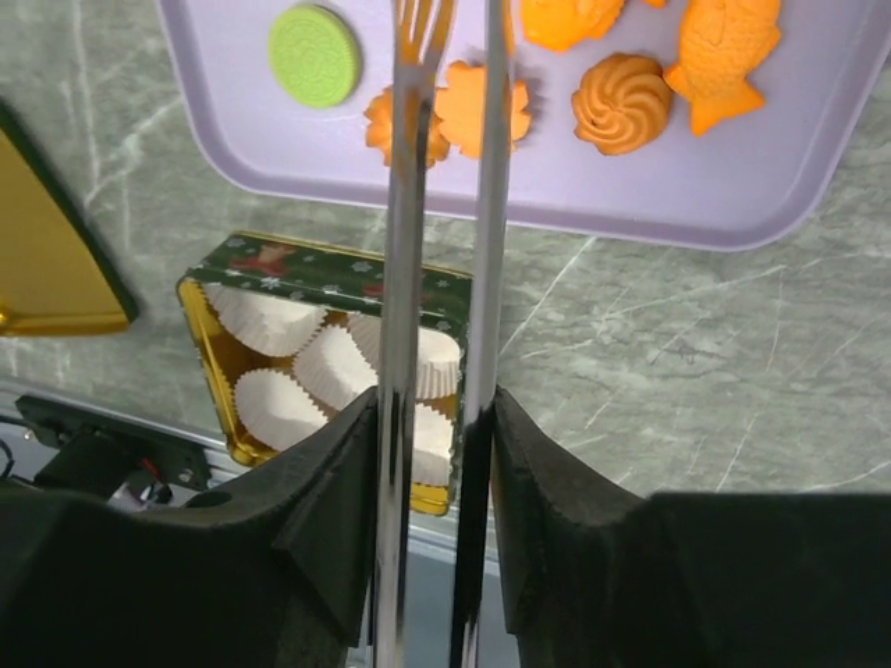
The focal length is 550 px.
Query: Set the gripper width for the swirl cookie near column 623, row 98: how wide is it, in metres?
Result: 0.039 metres
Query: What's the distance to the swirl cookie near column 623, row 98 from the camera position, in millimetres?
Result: 226 millimetres
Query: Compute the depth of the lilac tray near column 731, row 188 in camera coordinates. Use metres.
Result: 0.249 metres
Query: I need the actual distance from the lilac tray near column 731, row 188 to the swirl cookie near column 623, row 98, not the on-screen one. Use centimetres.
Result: 6.9 centimetres
